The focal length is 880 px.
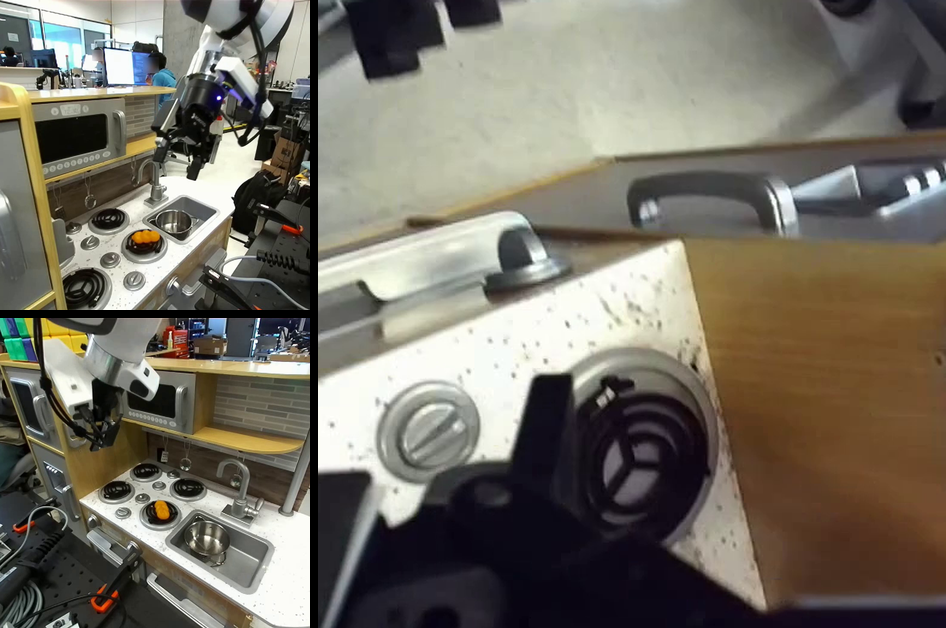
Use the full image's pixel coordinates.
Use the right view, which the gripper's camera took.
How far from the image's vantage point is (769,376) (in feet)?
1.662

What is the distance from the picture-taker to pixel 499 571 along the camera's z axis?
0.105 meters

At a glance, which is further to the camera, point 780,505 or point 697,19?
point 697,19

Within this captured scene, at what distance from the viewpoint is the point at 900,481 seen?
0.453 m

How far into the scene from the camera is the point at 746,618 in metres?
0.085

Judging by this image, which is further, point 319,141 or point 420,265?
point 319,141

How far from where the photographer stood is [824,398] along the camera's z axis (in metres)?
0.478

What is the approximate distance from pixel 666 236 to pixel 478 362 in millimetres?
138

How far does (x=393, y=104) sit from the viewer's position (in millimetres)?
986

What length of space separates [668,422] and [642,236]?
0.373ft

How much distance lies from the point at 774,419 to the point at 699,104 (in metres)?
0.744

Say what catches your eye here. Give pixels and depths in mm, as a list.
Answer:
- wooden panel (860, 434): 466 mm

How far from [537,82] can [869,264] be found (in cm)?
72.8

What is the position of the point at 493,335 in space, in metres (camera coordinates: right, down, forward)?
(-0.074, 0.012, 0.473)

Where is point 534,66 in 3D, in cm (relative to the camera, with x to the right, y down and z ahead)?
(-11.6, -29.8, 106.1)

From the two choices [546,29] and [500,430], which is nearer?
[500,430]

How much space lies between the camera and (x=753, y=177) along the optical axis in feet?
1.661

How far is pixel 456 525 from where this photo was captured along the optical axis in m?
0.110
